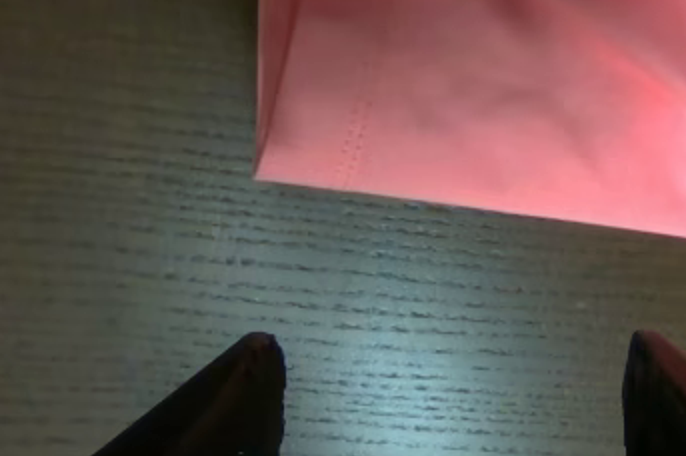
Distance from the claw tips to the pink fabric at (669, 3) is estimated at 10 centimeters.
